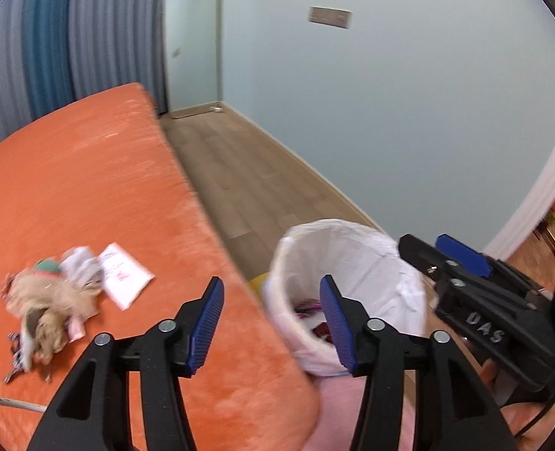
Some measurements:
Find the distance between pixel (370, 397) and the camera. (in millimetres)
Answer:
The camera is 47 millimetres from pixel (370, 397).
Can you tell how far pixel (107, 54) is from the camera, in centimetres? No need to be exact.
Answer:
Pixel (107, 54) sits about 106 centimetres away.
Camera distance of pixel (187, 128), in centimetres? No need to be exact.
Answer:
Around 166 centimetres.
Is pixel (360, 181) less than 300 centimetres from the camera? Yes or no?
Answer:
yes
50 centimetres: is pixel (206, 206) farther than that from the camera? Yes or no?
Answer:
yes
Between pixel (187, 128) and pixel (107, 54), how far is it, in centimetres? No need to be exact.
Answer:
Roughly 100 centimetres.
